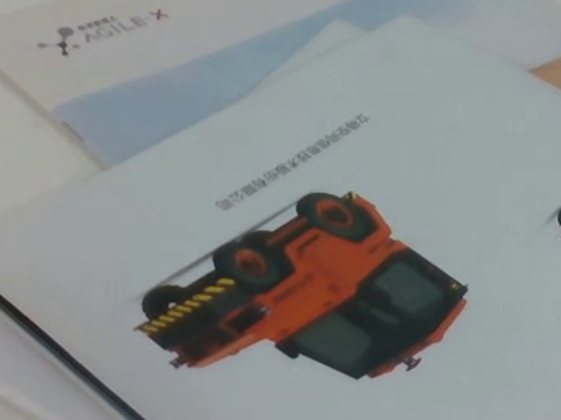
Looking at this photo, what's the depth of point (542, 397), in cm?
I'd estimate 26.3 cm.
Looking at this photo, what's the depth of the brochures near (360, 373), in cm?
I'd estimate 27.1 cm.
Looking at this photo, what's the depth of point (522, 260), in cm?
I'd estimate 30.4 cm.
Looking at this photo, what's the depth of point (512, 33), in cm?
I'd estimate 41.0 cm.
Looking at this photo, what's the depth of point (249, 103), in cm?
I'd estimate 36.7 cm.
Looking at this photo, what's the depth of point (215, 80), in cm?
I'd estimate 38.2 cm.
